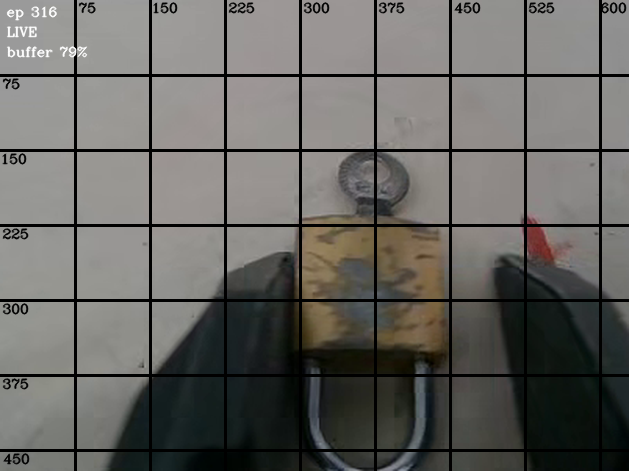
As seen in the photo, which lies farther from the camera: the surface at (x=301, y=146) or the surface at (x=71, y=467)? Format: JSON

{"result": "surface at (x=301, y=146)"}

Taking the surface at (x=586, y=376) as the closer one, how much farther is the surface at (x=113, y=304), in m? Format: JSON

{"result_m": 0.030}

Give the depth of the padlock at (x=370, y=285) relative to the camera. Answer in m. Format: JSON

{"result_m": 0.100}

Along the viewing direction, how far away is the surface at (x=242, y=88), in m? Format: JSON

{"result_m": 0.125}

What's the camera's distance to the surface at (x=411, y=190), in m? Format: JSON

{"result_m": 0.111}

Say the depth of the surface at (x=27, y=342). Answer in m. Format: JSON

{"result_m": 0.099}

